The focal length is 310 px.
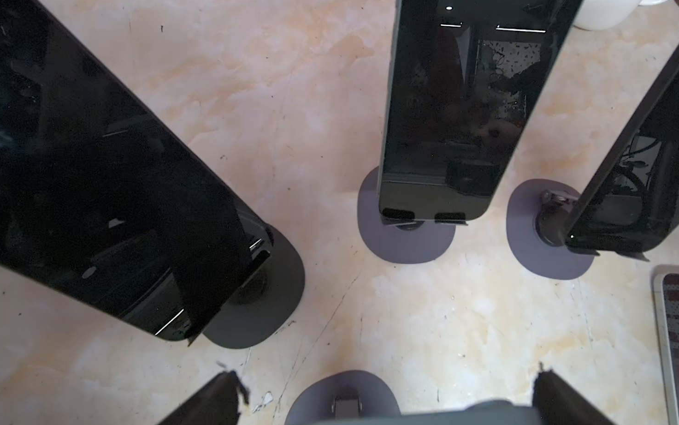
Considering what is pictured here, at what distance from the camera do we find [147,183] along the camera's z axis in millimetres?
144

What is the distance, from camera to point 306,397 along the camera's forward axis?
8.83 inches

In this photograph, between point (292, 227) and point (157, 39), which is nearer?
point (292, 227)

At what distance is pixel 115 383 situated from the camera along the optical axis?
0.761 feet

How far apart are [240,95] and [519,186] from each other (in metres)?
0.255

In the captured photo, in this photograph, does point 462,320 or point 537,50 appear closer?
point 537,50

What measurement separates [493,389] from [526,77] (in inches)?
8.11

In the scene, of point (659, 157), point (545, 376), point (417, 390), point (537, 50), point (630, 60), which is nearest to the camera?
point (545, 376)

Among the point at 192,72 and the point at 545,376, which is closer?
the point at 545,376

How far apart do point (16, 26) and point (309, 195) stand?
6.69 inches

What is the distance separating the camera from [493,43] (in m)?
0.119

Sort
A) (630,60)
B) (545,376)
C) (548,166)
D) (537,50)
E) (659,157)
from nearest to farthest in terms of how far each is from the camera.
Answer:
(545,376) → (537,50) → (659,157) → (548,166) → (630,60)

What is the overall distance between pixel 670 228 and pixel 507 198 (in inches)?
4.26

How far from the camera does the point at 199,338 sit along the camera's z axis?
0.236 metres

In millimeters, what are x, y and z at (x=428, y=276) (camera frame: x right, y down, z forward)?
(72, 48, 241)

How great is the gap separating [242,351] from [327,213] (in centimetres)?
11.1

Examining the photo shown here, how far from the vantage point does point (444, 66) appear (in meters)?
0.127

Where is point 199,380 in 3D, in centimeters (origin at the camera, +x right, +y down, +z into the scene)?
(-9.4, 10.8, 23.0)

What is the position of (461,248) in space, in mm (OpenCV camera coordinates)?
(102, 28, 245)

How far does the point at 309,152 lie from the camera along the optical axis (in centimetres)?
26.8

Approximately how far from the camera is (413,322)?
233mm

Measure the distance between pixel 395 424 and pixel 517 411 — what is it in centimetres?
3.0

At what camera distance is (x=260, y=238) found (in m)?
0.179
